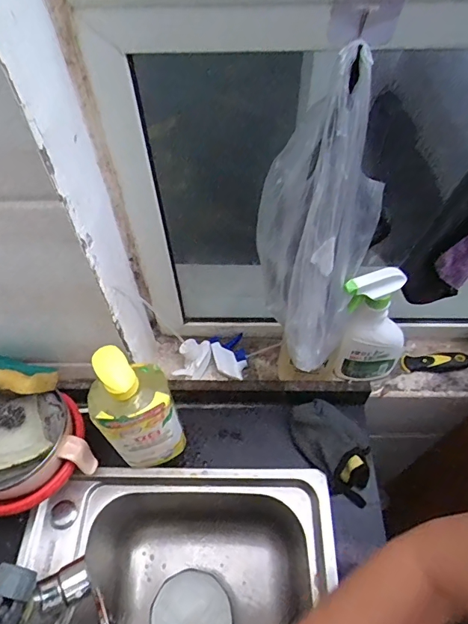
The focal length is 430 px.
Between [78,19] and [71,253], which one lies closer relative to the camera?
[78,19]

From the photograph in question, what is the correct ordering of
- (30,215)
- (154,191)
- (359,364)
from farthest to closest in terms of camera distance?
1. (359,364)
2. (154,191)
3. (30,215)

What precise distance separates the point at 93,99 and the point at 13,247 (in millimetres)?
165

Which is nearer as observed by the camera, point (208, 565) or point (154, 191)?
point (154, 191)

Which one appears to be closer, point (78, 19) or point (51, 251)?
point (78, 19)

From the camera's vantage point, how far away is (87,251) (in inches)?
17.23

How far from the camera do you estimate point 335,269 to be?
1.589 ft

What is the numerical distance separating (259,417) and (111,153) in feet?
1.414

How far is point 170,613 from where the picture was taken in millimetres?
636

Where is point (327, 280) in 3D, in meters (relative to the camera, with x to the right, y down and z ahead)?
(0.107, -0.036, 0.489)

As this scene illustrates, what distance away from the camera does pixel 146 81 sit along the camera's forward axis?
2.161 feet

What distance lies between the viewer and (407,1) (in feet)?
1.083

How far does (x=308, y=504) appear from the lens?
23.58 inches

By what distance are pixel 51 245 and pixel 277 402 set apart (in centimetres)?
40.6

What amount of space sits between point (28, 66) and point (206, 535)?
72.4cm

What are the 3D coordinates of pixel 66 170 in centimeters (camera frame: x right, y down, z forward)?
(-14.9, -12.6, 38.2)

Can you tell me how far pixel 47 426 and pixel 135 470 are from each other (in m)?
0.140

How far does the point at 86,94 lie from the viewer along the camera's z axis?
406mm

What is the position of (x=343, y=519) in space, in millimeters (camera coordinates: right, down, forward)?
(151, 286, 590)

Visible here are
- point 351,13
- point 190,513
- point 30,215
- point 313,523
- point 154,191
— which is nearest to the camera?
point 351,13

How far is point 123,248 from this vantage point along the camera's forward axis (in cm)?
57.0

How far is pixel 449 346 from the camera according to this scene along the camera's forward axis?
746 mm

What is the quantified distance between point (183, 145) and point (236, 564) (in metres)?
0.714
